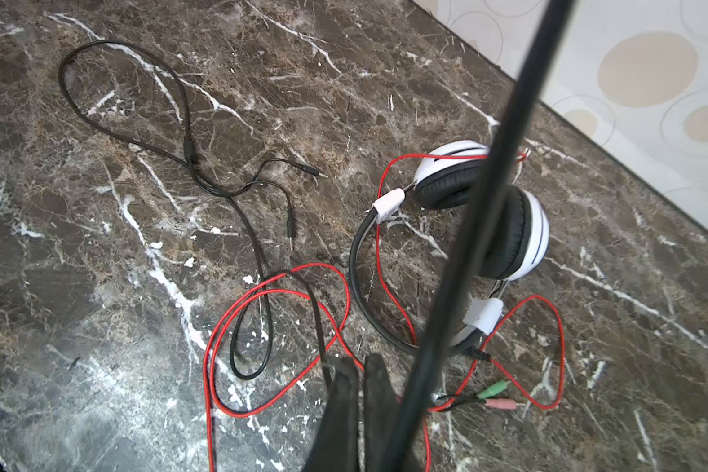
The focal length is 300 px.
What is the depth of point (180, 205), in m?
0.34
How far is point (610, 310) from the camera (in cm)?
38.7
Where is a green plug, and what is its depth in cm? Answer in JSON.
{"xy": [502, 385], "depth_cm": 32.4}
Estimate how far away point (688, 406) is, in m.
0.36
